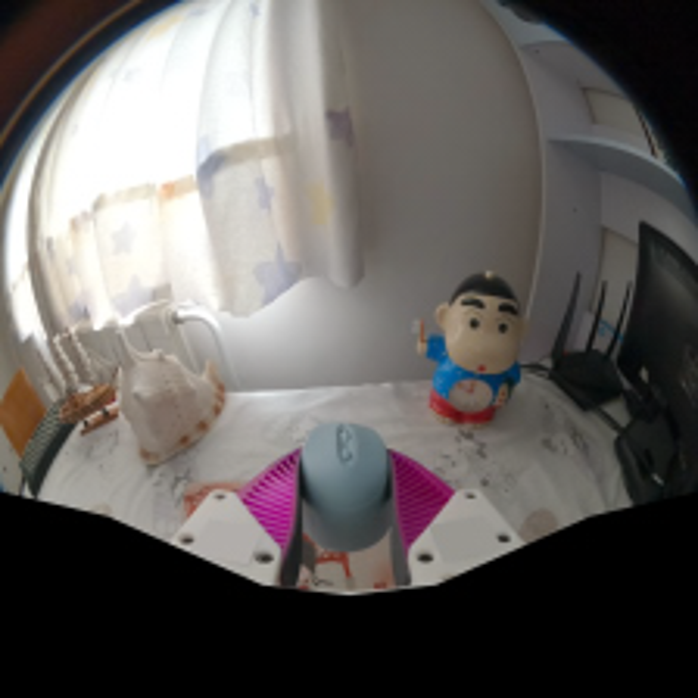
What is the distance between the camera and the spot at (450, 518)?
around 3.1 in

How far apart, point to point, are the spot at (450, 518) and the spot at (334, 553)?
around 9.3 in

What distance is the spot at (372, 188) from the camera at?
around 20.1 in

